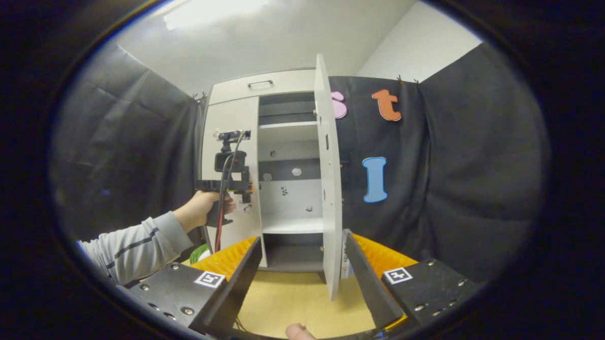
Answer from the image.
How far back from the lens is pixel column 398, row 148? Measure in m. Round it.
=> 0.91 m
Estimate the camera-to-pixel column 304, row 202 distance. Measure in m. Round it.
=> 0.88 m
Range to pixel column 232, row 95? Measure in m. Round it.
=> 0.61 m
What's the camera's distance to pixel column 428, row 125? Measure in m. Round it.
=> 0.85 m
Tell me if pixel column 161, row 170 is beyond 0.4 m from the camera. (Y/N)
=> Y
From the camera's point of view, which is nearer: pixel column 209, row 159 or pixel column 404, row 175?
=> pixel column 209, row 159
